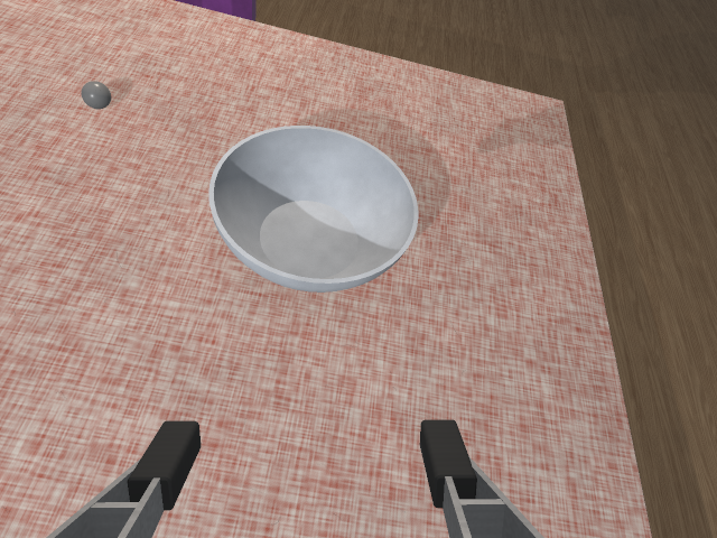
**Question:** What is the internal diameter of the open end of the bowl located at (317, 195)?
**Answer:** 17.8 cm.

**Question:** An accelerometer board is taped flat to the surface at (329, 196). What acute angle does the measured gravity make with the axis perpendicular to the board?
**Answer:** 41°.

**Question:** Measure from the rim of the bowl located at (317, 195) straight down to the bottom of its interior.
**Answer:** 6.1 cm.

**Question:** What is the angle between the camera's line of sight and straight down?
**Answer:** 37°.

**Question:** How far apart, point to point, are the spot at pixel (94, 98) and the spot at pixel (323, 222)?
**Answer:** 27.7 cm.

